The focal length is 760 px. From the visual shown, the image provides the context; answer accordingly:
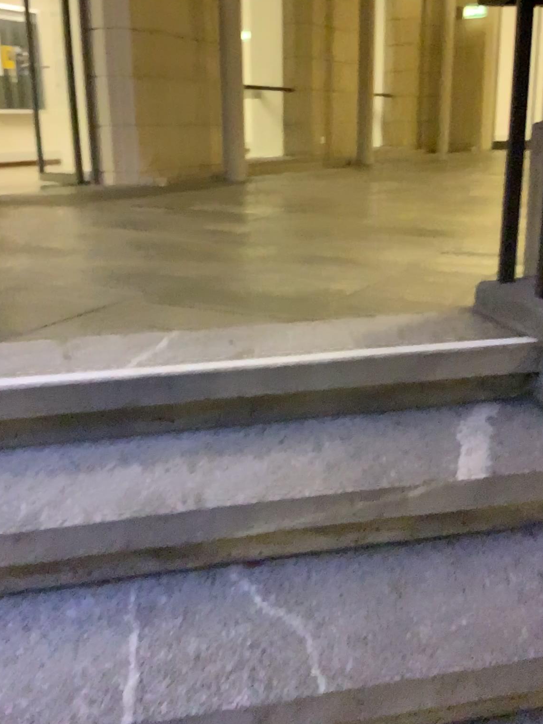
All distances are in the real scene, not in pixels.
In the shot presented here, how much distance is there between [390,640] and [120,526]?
19.7 inches

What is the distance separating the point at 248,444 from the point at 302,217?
2530 mm

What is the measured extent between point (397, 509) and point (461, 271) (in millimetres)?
1340

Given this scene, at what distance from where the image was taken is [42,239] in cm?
342

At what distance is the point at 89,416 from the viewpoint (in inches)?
66.2

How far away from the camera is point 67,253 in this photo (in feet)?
10.1

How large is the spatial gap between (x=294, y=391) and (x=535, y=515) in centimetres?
58

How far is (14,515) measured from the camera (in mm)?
1383

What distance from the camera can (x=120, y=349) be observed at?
180 centimetres

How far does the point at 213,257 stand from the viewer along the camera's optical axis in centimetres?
294

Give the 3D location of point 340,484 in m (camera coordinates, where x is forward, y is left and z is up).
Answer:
(1.48, -0.13, -0.23)

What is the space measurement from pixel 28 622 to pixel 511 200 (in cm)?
170

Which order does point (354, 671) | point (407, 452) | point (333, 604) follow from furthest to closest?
point (407, 452) > point (333, 604) > point (354, 671)

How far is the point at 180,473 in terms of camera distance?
1.53m

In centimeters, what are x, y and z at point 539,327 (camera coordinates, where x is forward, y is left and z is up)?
(184, -65, 8)

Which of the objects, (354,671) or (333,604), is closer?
(354,671)

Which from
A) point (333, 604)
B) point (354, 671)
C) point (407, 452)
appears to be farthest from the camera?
point (407, 452)

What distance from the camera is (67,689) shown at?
3.85 feet

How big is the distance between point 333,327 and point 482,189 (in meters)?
3.23

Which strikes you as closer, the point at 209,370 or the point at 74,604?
the point at 74,604

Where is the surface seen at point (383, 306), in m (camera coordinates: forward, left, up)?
(2.15, -0.32, 0.16)

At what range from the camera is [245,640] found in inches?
50.4
